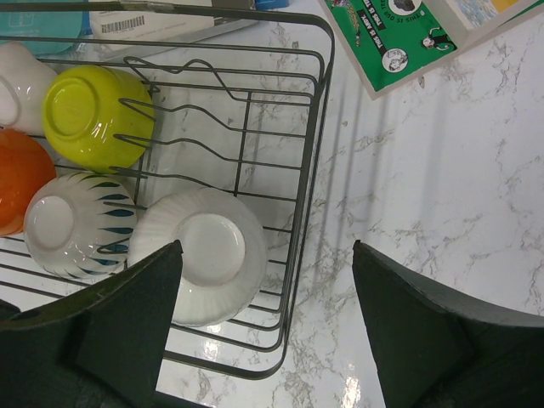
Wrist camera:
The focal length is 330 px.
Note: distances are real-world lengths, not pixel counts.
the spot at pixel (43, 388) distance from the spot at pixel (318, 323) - 0.29 meters
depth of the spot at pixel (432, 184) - 0.31 meters
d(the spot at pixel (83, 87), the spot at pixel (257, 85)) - 0.17 meters
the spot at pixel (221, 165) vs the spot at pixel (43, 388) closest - the spot at pixel (43, 388)
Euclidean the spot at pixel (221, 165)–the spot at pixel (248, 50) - 0.12 meters
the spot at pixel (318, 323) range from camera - 0.32 meters
